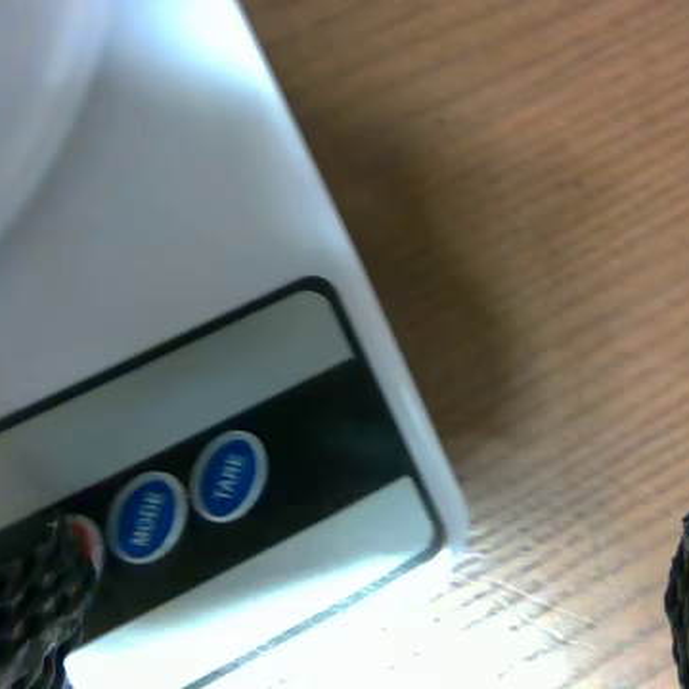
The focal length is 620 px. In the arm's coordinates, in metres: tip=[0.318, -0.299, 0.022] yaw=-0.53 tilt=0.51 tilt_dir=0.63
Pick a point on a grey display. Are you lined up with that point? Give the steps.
Grey display: at (150, 414)
Where the gripper would land: (360, 539)
Error right in the picture ≈ -0.035 m
Error up in the picture ≈ 0.022 m
Picture right, in the arm's axes = (cos(yaw), sin(yaw)) = (cos(-0.53), sin(-0.53)) = (0.863, -0.506)
Picture up, in the arm's axes = (-sin(yaw), cos(yaw)) = (0.506, 0.863)
Move = error right × picture right + error up × picture up = -0.035 × (0.863, -0.506) + 0.022 × (0.506, 0.863) = (-0.019, 0.037) m
Target = tip + move = (0.318, -0.299) + (-0.019, 0.037) = (0.299, -0.262) m
Distance to move = √((-0.019)² + 0.037²) = 0.042 m
Lined up (within 0.02 m)? 0.042 ≥ 0.02, so no
